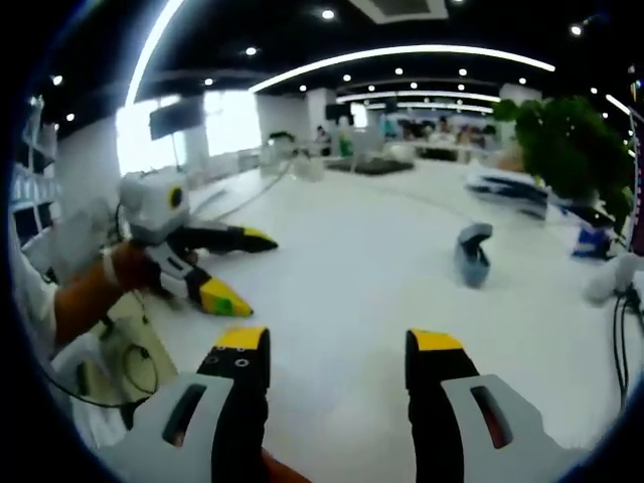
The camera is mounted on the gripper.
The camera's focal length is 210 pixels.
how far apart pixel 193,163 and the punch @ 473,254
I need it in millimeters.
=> 4848 mm
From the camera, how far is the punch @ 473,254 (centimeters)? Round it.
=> 18 cm
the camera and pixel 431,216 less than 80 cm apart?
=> yes
